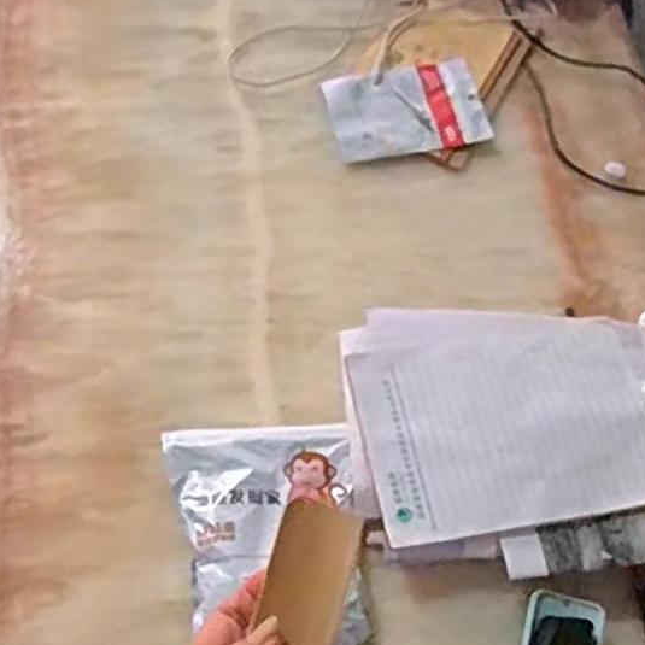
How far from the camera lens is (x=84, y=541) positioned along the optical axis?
0.751 meters

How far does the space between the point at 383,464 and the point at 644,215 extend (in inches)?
16.52

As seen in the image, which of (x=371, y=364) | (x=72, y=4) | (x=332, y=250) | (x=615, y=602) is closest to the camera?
(x=615, y=602)

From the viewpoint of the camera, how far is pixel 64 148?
0.955 meters

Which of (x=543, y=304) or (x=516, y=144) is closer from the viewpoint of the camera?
(x=543, y=304)

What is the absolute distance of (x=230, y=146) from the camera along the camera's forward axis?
3.152ft

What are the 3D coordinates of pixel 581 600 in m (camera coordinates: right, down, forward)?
(0.218, 0.234, 0.720)

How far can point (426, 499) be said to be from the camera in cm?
74.2

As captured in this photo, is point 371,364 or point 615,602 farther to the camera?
point 371,364

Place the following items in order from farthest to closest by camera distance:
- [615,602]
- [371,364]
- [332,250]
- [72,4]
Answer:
[72,4]
[332,250]
[371,364]
[615,602]

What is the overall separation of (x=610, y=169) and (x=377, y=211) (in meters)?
0.260

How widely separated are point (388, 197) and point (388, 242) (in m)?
0.062

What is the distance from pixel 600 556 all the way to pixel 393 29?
640 millimetres

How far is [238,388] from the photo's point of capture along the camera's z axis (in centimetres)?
82.5

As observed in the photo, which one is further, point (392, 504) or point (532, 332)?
point (532, 332)

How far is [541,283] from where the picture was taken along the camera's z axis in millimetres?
910

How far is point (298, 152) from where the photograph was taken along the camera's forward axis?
96.8 centimetres

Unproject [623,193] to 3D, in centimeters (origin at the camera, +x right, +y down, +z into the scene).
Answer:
(32.1, -13.4, 97.2)

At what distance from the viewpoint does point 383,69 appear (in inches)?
40.63

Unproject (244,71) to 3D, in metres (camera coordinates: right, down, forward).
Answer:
(-0.086, -0.271, 1.011)

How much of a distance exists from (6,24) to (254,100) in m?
0.301

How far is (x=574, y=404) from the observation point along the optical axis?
31.03 inches

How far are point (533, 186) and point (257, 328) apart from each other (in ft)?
1.117
